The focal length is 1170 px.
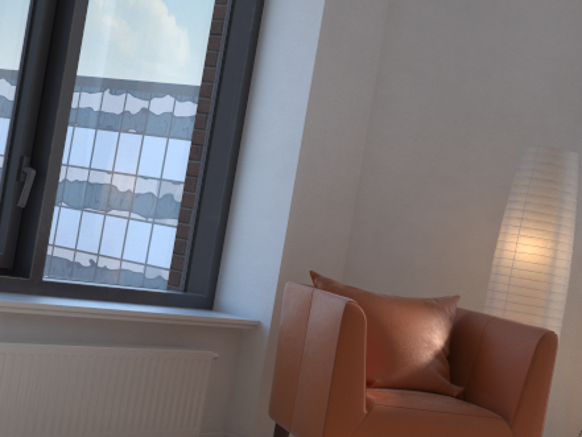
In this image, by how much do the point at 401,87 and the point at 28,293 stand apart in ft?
6.43

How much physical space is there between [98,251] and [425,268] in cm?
151

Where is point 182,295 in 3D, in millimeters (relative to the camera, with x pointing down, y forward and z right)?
(330, 5090, -460)

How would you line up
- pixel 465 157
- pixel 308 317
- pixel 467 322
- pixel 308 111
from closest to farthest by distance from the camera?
1. pixel 308 317
2. pixel 467 322
3. pixel 308 111
4. pixel 465 157

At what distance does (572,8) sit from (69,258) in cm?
259

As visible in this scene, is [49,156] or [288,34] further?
[288,34]

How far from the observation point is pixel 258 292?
5.09 meters

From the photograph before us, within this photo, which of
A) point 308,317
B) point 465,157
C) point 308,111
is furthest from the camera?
point 465,157

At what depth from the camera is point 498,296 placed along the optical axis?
4992 mm

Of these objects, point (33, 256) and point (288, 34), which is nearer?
point (33, 256)

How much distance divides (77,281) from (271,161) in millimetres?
985

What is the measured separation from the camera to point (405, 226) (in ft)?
17.7

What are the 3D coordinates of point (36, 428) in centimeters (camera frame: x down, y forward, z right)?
(74, 419, -89)

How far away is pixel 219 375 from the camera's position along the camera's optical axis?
5.04 meters

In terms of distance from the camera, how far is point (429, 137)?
5414mm

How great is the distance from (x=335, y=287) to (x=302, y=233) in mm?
634

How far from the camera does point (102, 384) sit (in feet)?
14.4

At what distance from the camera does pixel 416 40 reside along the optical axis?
5.41 m

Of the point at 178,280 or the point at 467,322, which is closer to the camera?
the point at 467,322

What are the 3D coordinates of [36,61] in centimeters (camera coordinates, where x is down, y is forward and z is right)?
(-58, 448, -93)

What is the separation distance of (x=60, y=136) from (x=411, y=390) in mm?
1619

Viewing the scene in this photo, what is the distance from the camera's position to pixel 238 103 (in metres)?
5.22

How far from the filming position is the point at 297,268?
5.12m
